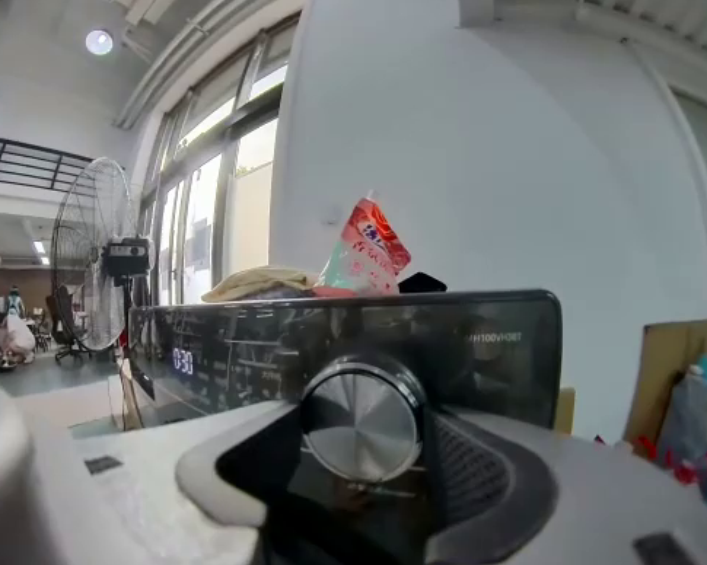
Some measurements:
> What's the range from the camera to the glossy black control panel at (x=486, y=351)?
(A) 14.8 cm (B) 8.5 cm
(B) 8.5 cm
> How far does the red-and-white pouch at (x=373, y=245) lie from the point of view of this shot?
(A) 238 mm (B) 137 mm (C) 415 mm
(C) 415 mm
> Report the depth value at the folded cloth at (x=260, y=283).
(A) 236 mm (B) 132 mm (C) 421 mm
(C) 421 mm
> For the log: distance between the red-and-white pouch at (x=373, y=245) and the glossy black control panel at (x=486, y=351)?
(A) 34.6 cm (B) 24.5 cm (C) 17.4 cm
(A) 34.6 cm
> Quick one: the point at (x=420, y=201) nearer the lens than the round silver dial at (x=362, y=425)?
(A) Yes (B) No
(B) No
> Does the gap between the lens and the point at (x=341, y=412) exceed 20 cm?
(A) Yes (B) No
(B) No
